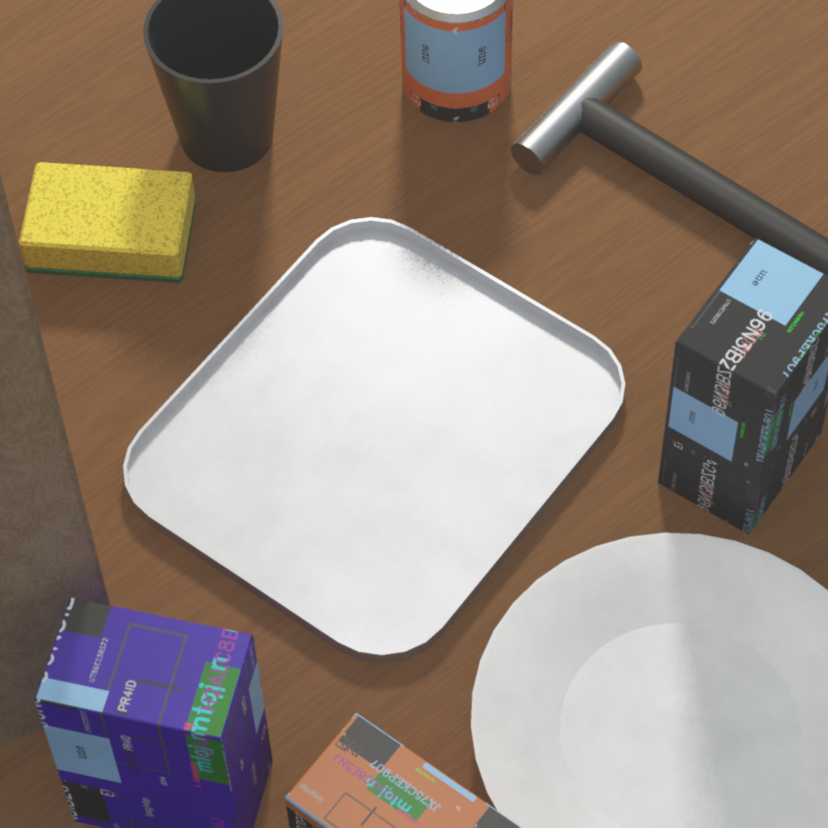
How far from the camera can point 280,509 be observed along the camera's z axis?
5.118 ft

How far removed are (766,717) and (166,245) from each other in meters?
0.48

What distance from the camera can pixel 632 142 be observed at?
1.68m

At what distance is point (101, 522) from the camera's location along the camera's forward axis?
1.56 meters

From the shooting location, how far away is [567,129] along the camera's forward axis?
1.69m

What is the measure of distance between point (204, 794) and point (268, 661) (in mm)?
148

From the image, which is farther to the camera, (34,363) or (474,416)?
(474,416)

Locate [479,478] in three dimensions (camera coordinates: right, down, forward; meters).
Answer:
(0.040, 0.039, 1.569)

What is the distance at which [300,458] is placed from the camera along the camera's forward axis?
1579 millimetres

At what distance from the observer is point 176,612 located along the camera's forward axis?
1527mm

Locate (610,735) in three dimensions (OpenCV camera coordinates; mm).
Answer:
(114, 186, 1475)

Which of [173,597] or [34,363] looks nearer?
[34,363]

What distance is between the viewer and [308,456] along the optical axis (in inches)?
62.19

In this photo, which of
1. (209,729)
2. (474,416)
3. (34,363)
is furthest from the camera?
(474,416)

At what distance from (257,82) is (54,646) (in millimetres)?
445

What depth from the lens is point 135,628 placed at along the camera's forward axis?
134.1 cm

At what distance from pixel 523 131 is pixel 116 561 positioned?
0.41m
